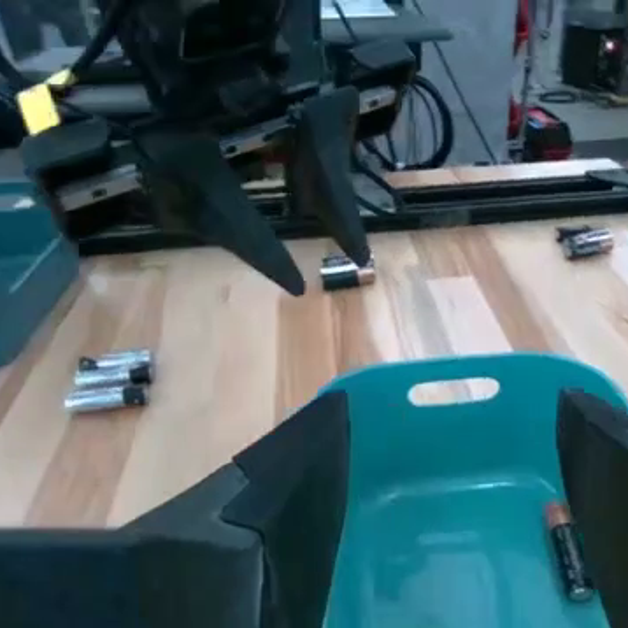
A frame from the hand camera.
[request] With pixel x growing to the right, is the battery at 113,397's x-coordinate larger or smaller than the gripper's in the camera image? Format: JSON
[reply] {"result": "smaller"}
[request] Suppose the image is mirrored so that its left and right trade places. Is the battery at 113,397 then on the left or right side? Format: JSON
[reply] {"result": "right"}
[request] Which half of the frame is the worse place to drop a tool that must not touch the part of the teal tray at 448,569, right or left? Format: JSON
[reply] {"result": "right"}
